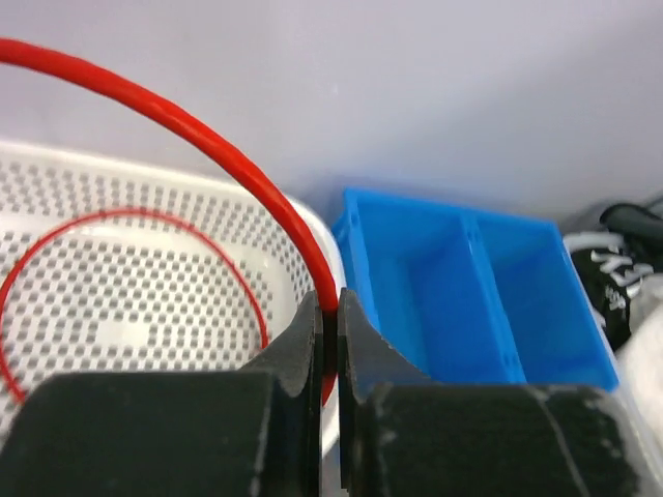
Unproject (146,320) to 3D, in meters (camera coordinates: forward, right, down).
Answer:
(0.363, -0.172, 0.064)

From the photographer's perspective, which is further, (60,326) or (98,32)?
(60,326)

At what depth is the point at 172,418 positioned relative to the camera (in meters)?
0.031

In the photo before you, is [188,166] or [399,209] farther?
[399,209]

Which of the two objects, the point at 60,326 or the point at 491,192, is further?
the point at 491,192

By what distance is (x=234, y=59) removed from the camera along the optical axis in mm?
277

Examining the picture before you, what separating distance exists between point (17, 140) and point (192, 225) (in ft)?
0.488

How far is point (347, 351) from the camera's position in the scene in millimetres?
90

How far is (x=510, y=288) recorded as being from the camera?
0.560 meters

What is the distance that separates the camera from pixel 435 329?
46.8 cm

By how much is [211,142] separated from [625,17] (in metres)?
0.356

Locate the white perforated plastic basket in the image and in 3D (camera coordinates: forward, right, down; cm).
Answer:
[155,300], at (37.4, -16.8, 4.7)

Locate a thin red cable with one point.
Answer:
(206, 135)

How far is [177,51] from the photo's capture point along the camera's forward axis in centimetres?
26.4

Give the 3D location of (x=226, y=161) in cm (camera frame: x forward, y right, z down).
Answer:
(10.1, -2.8, -2.2)

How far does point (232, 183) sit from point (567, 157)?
1.248 ft

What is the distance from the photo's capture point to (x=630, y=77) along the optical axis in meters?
0.366

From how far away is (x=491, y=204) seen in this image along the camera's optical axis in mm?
541

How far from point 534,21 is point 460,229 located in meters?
0.210
